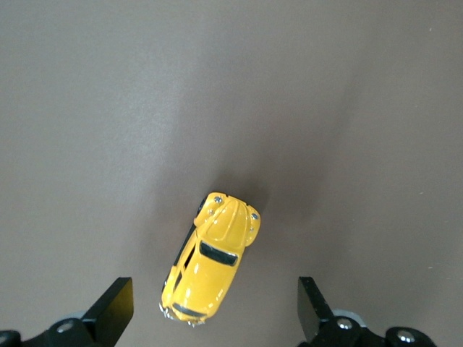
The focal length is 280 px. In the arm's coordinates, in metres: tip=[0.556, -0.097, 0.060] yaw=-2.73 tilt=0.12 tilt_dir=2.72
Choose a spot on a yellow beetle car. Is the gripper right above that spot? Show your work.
Yellow beetle car: pixel (226, 225)
Spot straight below the gripper: (215, 255)
Offset right in the picture ≈ 0.009 m
Offset up in the picture ≈ 0.019 m
Picture right, in the arm's axes = (cos(yaw), sin(yaw)) = (cos(-2.73), sin(-2.73)) = (-0.916, -0.400)
Picture up, in the arm's axes = (-sin(yaw), cos(yaw)) = (0.400, -0.916)
Move = offset right × picture right + offset up × picture up = 0.009 × (-0.916, -0.400) + 0.019 × (0.400, -0.916) = (-0.001, -0.021) m
Target = tip + move = (0.556, -0.097) + (-0.001, -0.021) = (0.555, -0.118) m
Length of the move = √((-0.001)² + (-0.021)²) = 0.021 m
Lined up (within 0.02 m)? 0.021 ≥ 0.02, so no
